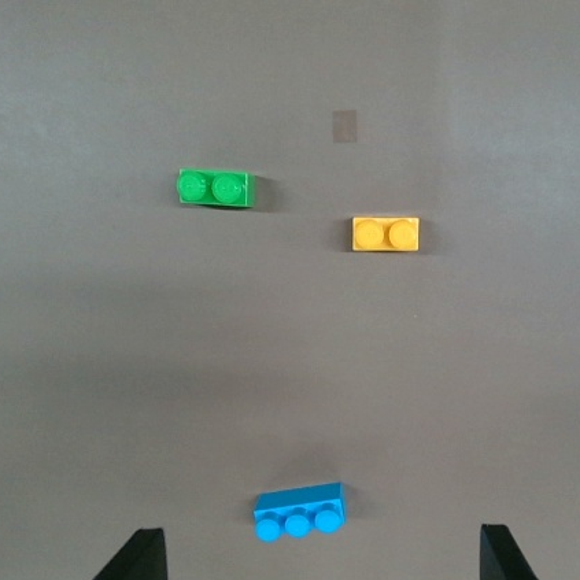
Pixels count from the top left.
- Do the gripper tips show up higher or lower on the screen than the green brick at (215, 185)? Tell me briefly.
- In the photo, the gripper tips appear lower than the green brick at (215, 185).
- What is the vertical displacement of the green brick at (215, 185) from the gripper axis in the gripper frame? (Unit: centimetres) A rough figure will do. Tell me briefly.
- You need 17 cm up.
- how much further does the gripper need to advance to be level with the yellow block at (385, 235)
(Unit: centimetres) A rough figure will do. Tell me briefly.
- Around 35 cm forward.
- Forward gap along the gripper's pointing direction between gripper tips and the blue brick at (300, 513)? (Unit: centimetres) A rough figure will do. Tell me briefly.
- The blue brick at (300, 513) is 39 cm ahead.
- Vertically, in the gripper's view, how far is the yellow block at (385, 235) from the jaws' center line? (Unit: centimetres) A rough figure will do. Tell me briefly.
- About 13 cm up.
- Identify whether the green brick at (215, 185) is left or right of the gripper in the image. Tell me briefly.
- left
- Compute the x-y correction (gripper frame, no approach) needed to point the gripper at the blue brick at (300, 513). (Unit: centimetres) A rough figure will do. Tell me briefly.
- Go 5 cm left and 16 cm down.
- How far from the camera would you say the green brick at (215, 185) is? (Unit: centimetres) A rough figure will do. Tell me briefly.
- That's 49 cm.
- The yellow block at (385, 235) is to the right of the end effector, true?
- yes
